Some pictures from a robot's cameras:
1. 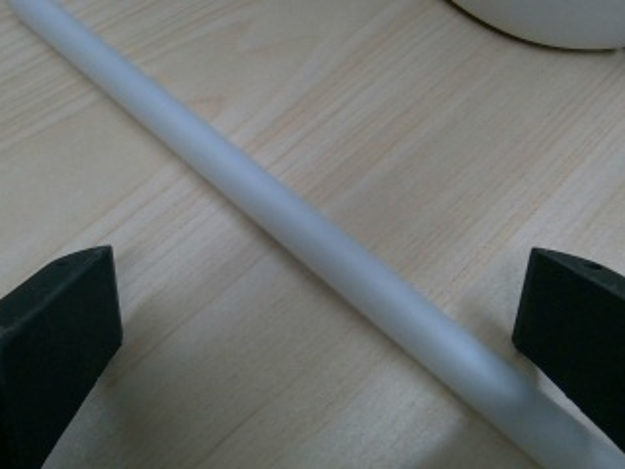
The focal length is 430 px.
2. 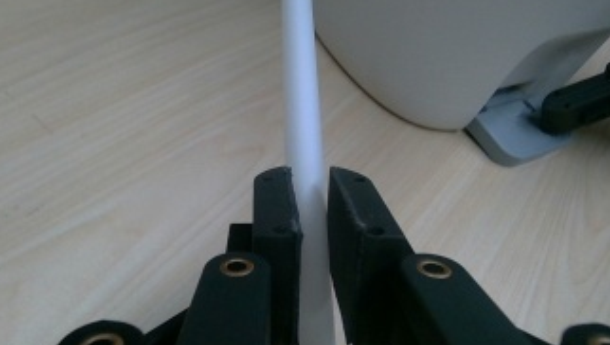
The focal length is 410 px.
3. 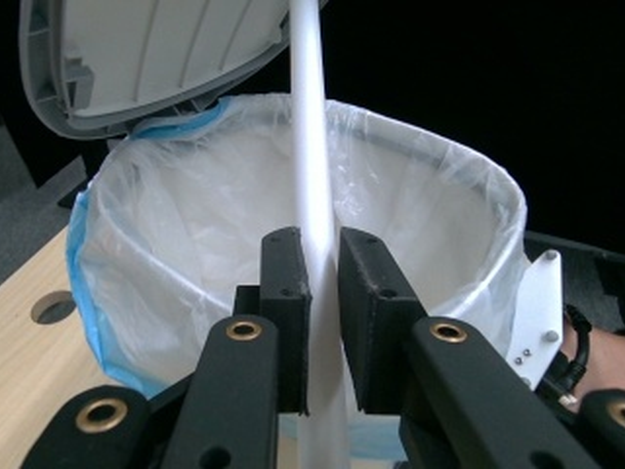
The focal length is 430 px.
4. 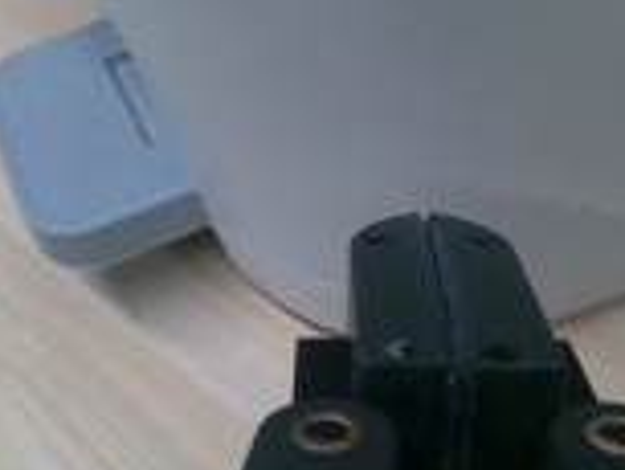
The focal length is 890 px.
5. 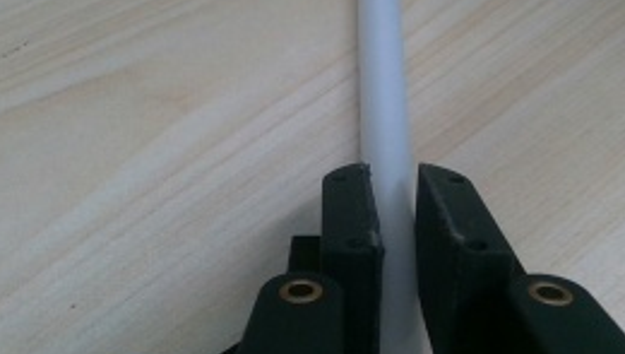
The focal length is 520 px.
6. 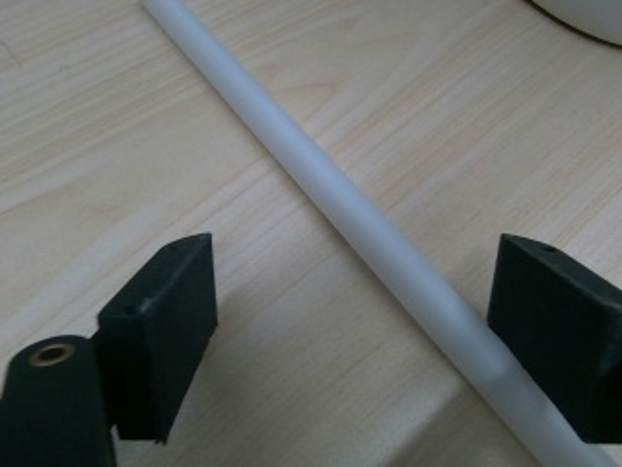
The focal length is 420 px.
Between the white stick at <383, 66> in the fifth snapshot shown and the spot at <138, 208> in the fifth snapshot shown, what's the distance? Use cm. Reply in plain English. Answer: The direct distance between the white stick at <383, 66> in the fifth snapshot shown and the spot at <138, 208> in the fifth snapshot shown works out to 6.8 cm.
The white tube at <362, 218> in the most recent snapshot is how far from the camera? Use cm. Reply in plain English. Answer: The camera is separated from the white tube at <362, 218> in the most recent snapshot by 11.6 cm.
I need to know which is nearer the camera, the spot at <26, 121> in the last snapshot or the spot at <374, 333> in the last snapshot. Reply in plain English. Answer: Between the spot at <26, 121> in the last snapshot and the spot at <374, 333> in the last snapshot, the one that comes first in depth is the spot at <374, 333> in the last snapshot.
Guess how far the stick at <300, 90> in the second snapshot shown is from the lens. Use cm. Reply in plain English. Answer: The distance from the camera to the stick at <300, 90> in the second snapshot shown comes out to 12.5 cm.
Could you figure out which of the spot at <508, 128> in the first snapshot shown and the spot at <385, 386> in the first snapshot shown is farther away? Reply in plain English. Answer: Of the spot at <508, 128> in the first snapshot shown and the spot at <385, 386> in the first snapshot shown, the camera is farther from the spot at <508, 128> in the first snapshot shown.
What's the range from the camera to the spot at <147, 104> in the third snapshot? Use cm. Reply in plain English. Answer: The spot at <147, 104> in the third snapshot lies at roughly 23.8 cm from the camera.
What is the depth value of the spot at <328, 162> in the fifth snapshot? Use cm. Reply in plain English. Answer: From where the picture was taken, the spot at <328, 162> in the fifth snapshot is about 12.4 cm away.
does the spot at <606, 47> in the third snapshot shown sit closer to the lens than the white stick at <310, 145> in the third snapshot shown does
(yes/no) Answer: no
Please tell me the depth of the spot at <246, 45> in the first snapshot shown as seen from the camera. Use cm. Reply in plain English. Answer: Relative to the camera, the spot at <246, 45> in the first snapshot shown sits at a depth of 14.3 cm.
